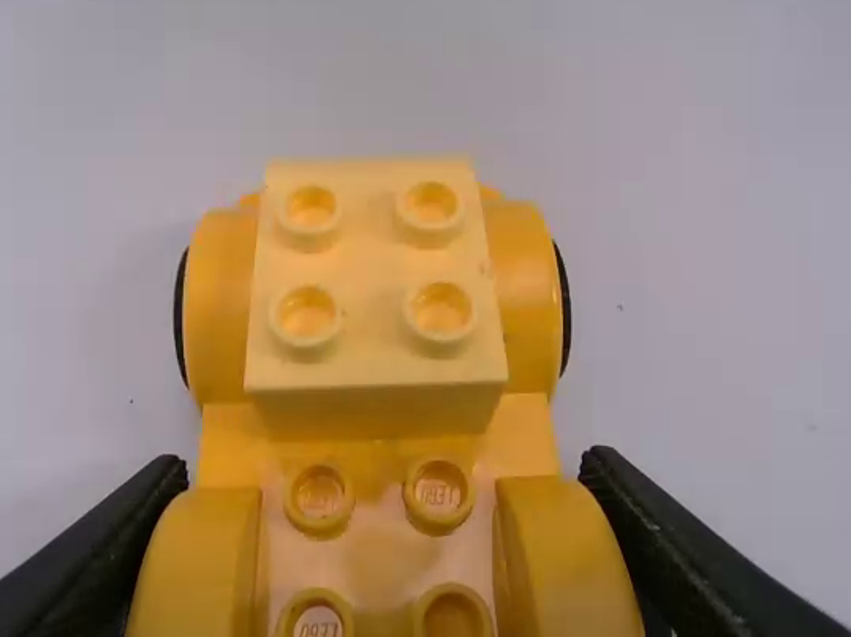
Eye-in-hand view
Tell me whether the black wheel at pixel (179, 337) is left or right of the end effector.
left
How far forward along the tool axis does the black wheel at pixel (179, 337) sit relative to the gripper's fingertips?
13 mm
Tell me the horizontal and vertical moves to align the end effector with the yellow block at pixel (375, 340).
1 mm to the left and 30 mm up
